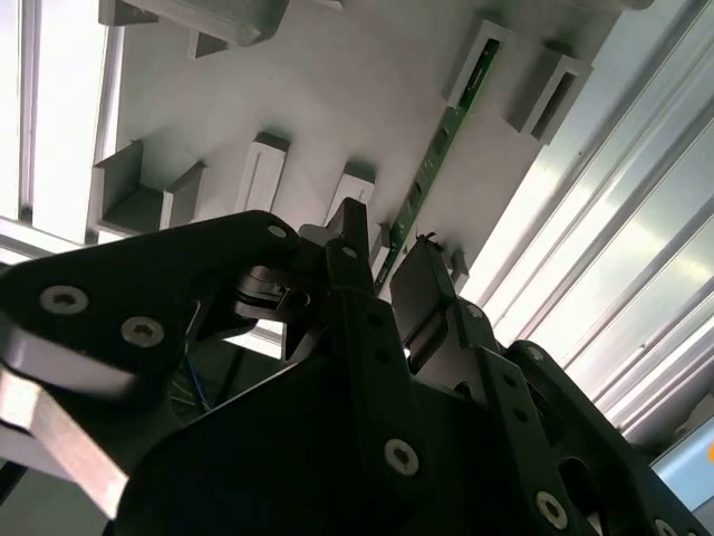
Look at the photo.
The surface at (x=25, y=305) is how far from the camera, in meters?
0.061 meters
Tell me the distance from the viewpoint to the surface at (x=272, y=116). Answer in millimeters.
220 millimeters
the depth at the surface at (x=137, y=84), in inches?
8.5 inches
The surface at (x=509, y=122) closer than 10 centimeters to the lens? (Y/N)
N
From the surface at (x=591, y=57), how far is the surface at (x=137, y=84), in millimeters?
216 millimeters
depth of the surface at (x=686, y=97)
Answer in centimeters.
21.3 centimeters
